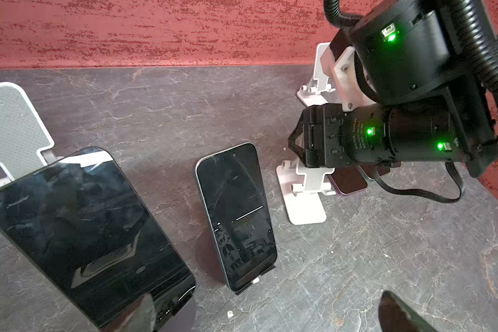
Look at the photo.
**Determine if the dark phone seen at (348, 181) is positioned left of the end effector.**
No

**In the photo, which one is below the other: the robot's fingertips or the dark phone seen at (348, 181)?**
The robot's fingertips

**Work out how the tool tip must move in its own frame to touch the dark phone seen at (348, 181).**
Right 15.6 cm; down 11.5 cm; forward 31.7 cm

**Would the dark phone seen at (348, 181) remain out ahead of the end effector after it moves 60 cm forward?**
No

